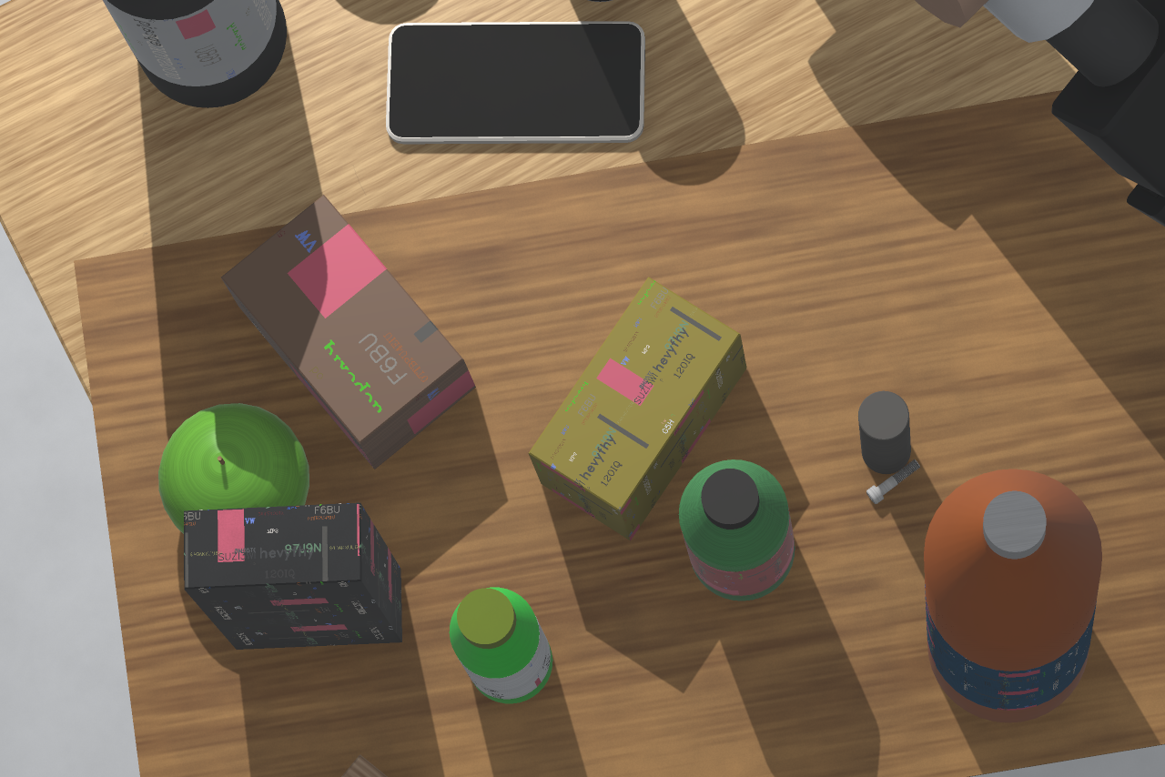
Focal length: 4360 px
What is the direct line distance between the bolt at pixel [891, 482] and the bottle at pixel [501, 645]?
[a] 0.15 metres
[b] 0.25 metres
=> b
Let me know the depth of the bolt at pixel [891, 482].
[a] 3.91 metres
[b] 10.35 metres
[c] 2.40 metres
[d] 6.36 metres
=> c
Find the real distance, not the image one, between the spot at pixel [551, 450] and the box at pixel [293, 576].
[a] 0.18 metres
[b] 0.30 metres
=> a
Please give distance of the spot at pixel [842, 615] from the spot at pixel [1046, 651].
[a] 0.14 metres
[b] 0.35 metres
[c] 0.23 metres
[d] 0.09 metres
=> c
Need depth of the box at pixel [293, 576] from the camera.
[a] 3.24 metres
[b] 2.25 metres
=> b
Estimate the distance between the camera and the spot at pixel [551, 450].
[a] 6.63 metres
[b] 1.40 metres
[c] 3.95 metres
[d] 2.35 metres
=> d
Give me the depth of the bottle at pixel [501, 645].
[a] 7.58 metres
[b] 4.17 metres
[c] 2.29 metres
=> c
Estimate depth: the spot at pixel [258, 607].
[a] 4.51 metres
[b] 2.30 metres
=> b
